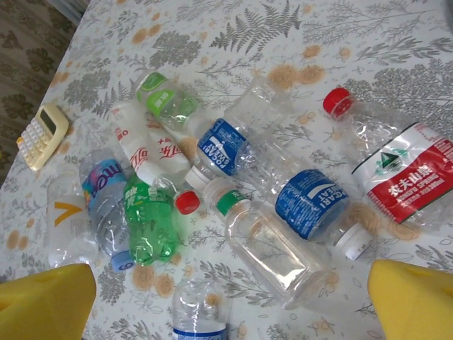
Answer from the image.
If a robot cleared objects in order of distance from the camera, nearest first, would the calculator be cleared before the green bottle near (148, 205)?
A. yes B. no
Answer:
B. no
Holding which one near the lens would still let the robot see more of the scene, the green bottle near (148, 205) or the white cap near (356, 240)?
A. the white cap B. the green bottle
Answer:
A. the white cap
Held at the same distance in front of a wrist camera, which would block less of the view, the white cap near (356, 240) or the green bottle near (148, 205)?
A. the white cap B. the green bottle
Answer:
A. the white cap
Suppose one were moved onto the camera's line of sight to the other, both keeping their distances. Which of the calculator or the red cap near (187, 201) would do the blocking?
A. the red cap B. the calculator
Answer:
A. the red cap
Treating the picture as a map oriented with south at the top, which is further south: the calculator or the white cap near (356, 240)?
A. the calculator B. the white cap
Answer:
A. the calculator
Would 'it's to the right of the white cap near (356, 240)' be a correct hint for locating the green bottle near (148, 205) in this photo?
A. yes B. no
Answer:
B. no
